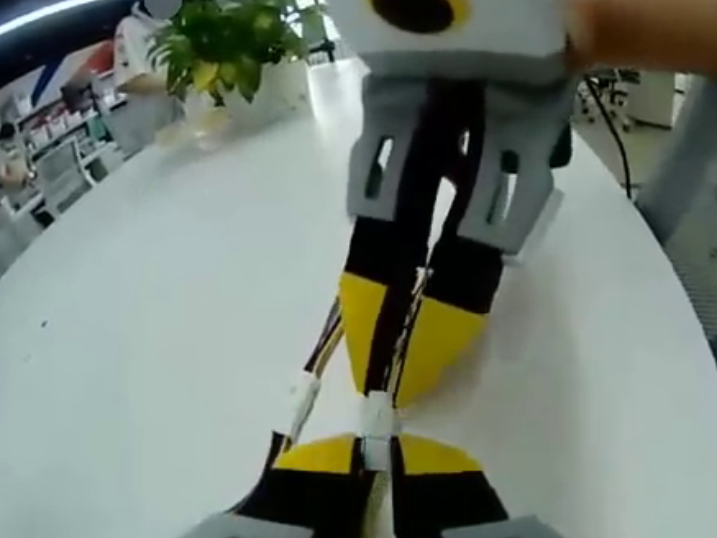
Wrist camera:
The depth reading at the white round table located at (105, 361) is 8 in.
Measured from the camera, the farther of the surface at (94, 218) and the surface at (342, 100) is the surface at (342, 100).
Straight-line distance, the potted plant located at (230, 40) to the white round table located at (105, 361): 23 in.
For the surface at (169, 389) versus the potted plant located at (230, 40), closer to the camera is the surface at (169, 389).
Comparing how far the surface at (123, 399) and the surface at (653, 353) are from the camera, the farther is the surface at (123, 399).
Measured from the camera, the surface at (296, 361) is 7 in away.
